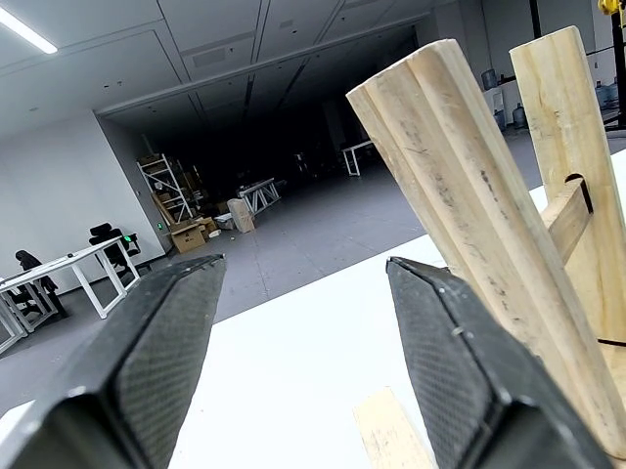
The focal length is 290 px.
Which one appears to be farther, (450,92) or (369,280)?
(369,280)

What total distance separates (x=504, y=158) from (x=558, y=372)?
10.3 cm

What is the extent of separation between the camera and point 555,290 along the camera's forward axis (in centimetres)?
12.4

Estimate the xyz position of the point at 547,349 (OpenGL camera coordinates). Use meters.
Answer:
(0.104, -0.044, -0.131)

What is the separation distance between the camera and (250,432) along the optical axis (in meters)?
0.267

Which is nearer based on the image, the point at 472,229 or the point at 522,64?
the point at 472,229

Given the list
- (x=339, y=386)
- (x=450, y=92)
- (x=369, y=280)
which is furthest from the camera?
(x=369, y=280)

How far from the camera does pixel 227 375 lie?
353mm

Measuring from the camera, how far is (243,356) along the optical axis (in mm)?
380

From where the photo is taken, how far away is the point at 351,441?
0.230m

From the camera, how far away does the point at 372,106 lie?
0.118 metres

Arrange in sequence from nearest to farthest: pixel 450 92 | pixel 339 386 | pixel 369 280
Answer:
pixel 450 92, pixel 339 386, pixel 369 280

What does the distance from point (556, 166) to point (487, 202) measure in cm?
14.2

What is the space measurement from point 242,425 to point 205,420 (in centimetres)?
4.7

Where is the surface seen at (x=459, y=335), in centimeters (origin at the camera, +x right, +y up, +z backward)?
(2.8, -1.7, -5.8)

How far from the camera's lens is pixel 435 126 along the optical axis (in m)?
0.108

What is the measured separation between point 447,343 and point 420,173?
0.080m

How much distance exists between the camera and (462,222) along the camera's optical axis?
12.3cm

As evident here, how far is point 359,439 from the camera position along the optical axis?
0.748 feet

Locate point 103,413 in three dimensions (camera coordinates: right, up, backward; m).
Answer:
(-0.034, -0.027, -0.048)

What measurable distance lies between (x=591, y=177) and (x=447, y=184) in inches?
6.00

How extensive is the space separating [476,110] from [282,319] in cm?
37.7

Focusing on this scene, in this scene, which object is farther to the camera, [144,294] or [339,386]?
[339,386]
